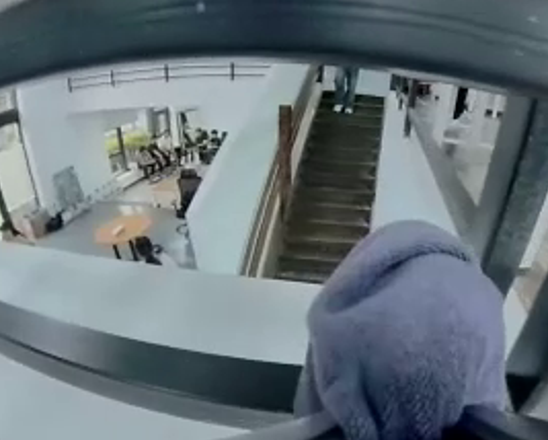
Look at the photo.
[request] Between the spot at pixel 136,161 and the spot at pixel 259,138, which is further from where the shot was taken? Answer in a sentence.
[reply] Comparing the spot at pixel 259,138 with the spot at pixel 136,161, the object at greater depth is the spot at pixel 136,161.
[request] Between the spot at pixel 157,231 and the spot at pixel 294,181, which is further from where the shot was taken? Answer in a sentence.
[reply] Comparing the spot at pixel 294,181 with the spot at pixel 157,231, the object at greater depth is the spot at pixel 157,231.
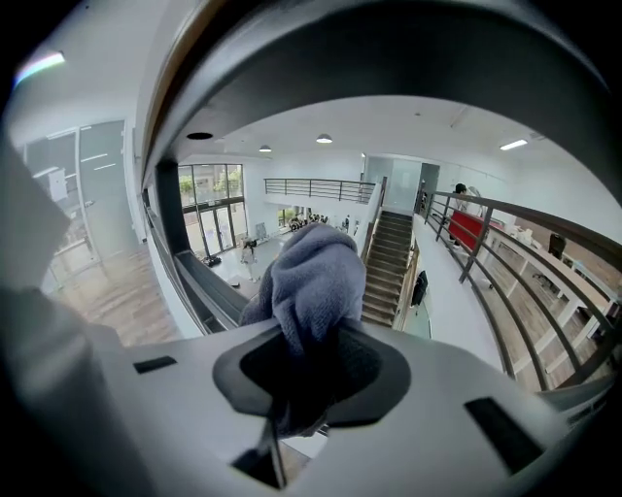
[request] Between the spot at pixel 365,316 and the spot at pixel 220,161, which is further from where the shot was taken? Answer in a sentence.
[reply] Comparing the spot at pixel 220,161 with the spot at pixel 365,316, the object at greater depth is the spot at pixel 220,161.
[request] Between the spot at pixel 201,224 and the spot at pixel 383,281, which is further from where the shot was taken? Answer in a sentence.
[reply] Comparing the spot at pixel 383,281 with the spot at pixel 201,224, the object at greater depth is the spot at pixel 201,224.
